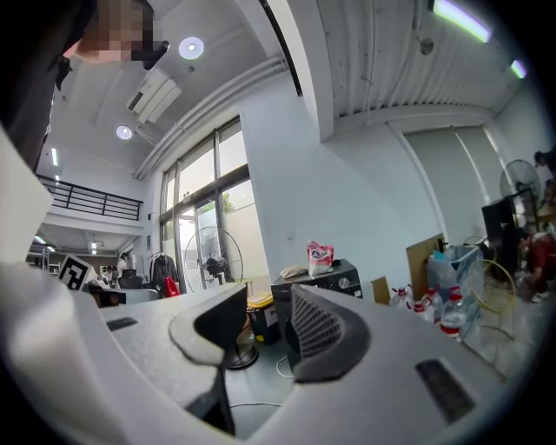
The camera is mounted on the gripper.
[INFO] pixel (217, 112) depth (from camera) (m): 2.63
[INFO] the machine at (327, 279) camera distance (m): 0.75
[INFO] pixel (169, 122) camera depth (m): 2.59
[INFO] true distance the machine at (327, 279) to pixel (381, 148) (m): 1.90
[INFO] depth to pixel (381, 148) (m): 1.35
[INFO] closer to viewer pixel (351, 165) vs pixel (220, 248): pixel (351, 165)
[INFO] pixel (215, 129) distance from viewpoint (m): 2.99
